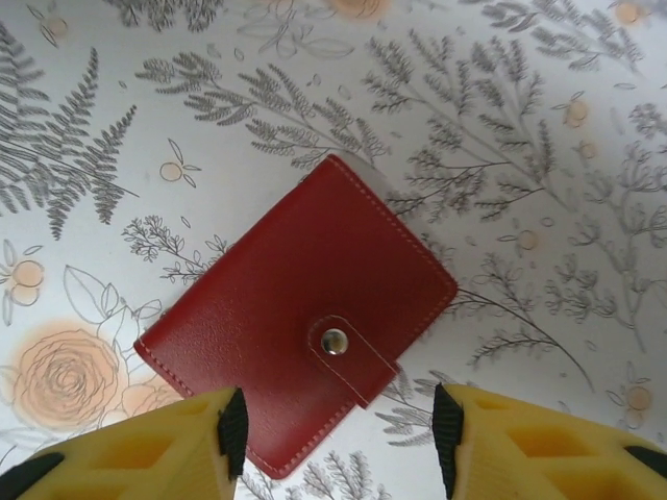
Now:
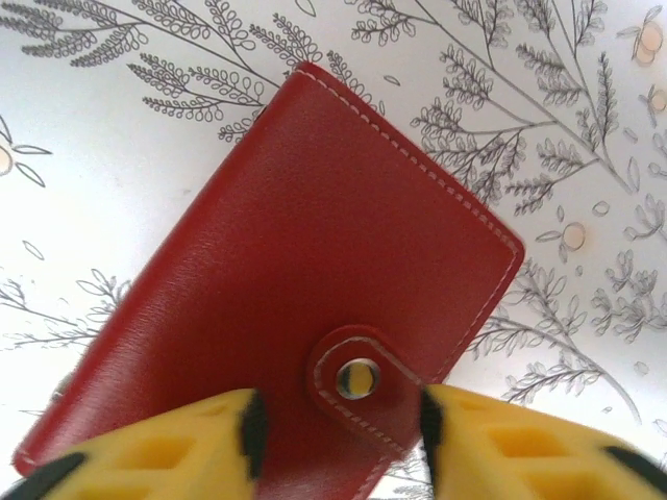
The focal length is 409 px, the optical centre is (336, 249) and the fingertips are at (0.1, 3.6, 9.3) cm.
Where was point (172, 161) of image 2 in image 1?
[263, 177]
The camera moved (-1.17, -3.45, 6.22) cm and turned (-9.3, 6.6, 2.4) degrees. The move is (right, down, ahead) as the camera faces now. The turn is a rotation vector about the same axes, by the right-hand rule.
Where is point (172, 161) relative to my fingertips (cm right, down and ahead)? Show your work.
Match in image 1: (263, 177)
Lens distortion: small
Without the rotation = (263, 177) rotated by (9.3, -6.6, -2.4) degrees = (204, 107)
Shift in y = 107 − 161 = -54 px
Pixels from centre = 107 − 249 = -142 px
Depth = (focal length × move down − pixels from centre × move ahead) / shift = (409 × (-3.45) − (-142) × 6.22) / (-54) = (-1411.05 − (-883.24)) / (-54) = -527.81 / (-54) = 9.8 cm
Right of the camera = (x − centre x) × depth / focal length = (172 − 336) × 9.8 / 409 = -3.9 cm
Down from the camera = (y − centre y) × depth / focal length = (161 − 249) × 9.8 / 409 = -2.1 cm
Offset = (right, down, depth) − fingertips = (-3.9, -2.1, 9.8) − (0.1, 3.6, 9.3) = (-4.0, -5.7, 0.5) cm
Would closing now pinch that exact spot? no
